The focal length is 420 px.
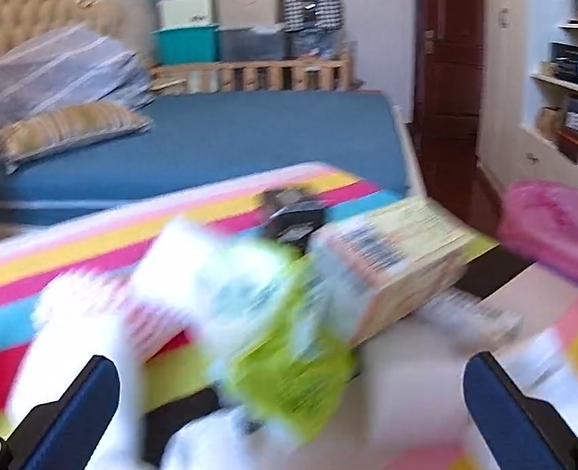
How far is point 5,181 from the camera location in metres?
1.161

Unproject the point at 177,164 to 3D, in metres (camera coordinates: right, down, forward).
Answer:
(-0.303, -0.192, 1.103)

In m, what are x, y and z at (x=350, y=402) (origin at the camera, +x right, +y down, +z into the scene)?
(0.036, 0.098, 0.230)

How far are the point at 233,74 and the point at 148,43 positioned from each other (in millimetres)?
863

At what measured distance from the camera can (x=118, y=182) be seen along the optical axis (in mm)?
1077

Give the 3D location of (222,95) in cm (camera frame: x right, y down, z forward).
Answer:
(-37.6, -78.5, 226.1)

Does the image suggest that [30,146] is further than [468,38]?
No

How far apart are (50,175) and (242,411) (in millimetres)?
1205

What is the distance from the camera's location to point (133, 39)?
310.0 centimetres

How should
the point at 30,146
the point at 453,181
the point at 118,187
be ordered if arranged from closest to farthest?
1. the point at 118,187
2. the point at 30,146
3. the point at 453,181

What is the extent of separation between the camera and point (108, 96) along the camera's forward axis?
190.4 cm

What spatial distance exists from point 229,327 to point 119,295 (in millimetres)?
85

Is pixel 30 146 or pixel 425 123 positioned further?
pixel 425 123

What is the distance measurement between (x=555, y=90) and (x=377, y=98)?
38.49 inches

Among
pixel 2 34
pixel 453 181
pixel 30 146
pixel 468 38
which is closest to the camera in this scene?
pixel 30 146

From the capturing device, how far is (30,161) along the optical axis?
1218 millimetres

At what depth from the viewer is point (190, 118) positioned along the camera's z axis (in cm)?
167.3

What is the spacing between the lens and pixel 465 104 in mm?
3684

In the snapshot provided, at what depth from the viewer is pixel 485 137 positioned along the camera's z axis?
8.996 ft

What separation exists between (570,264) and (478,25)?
390.5 centimetres

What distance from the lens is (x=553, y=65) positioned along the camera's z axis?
163.8 centimetres

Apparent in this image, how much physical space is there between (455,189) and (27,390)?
2.883 meters

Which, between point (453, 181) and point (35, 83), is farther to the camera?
point (453, 181)
